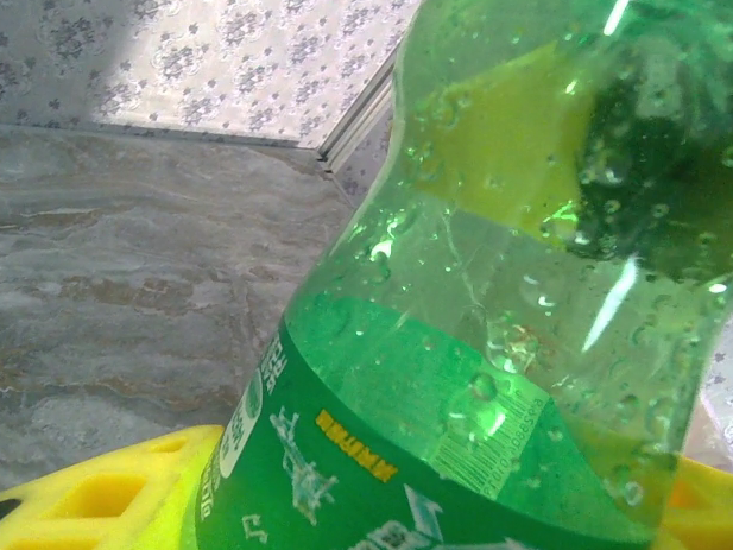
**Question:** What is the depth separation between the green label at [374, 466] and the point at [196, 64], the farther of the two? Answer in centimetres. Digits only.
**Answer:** 52.0

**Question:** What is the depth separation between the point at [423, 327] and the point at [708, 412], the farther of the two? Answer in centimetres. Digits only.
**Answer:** 55.3

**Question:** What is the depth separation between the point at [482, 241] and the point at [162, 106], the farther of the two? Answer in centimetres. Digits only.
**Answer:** 53.0

